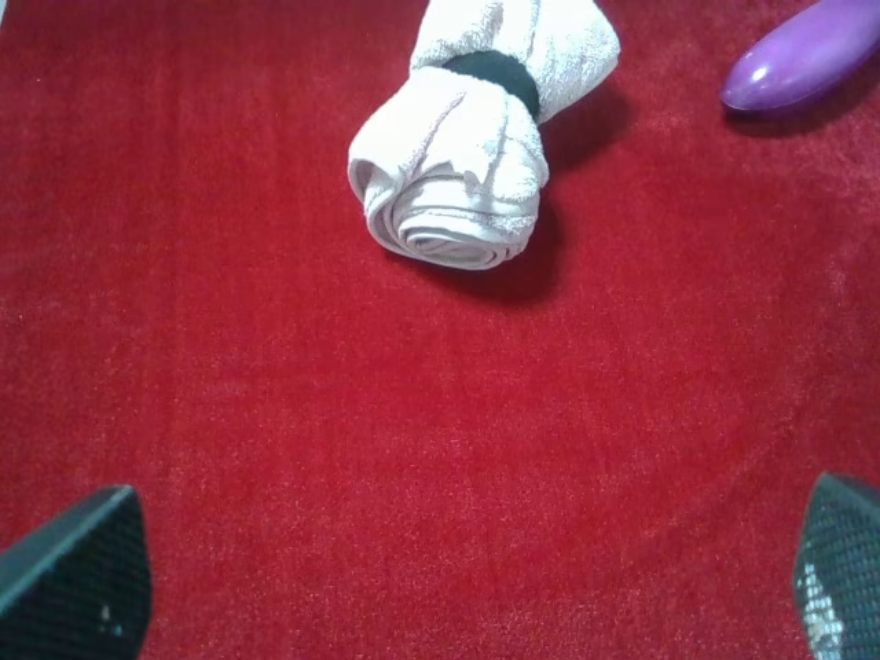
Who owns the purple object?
Can't tell from the photo

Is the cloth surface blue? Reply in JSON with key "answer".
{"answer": "no"}

Teleop check: in the wrist view, should I jog up or down to line up with the rolled towel at (459, 153), and how far? [mm]
up 7

Approach-axis distance from fingertips to the rolled towel at (459, 153), please. [mm] Just the number.
258

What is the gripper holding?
Nothing

